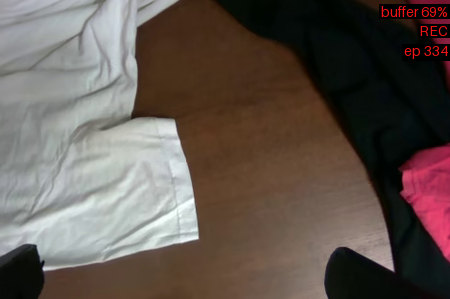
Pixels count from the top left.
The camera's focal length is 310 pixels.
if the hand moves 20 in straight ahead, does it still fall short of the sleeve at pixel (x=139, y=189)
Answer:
No
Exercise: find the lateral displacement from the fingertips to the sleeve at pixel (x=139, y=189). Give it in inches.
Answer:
2 in to the left
